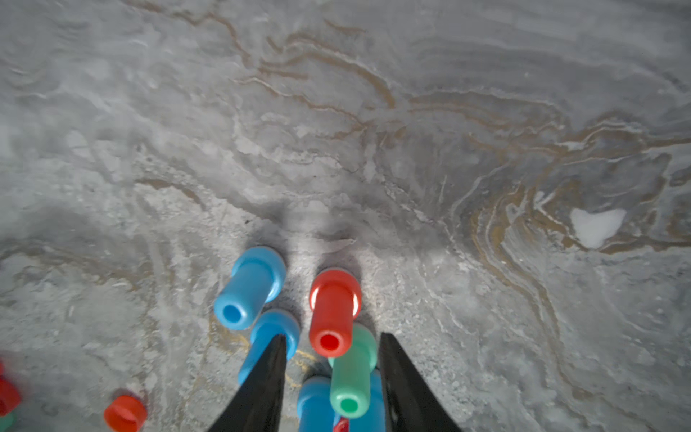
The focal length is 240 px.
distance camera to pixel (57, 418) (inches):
7.4
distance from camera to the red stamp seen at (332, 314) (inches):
3.9
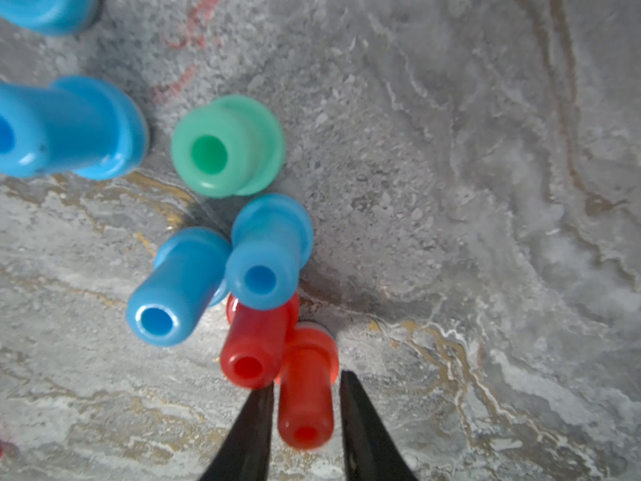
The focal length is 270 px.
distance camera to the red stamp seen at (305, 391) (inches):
3.3
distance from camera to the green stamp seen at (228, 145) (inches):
2.1
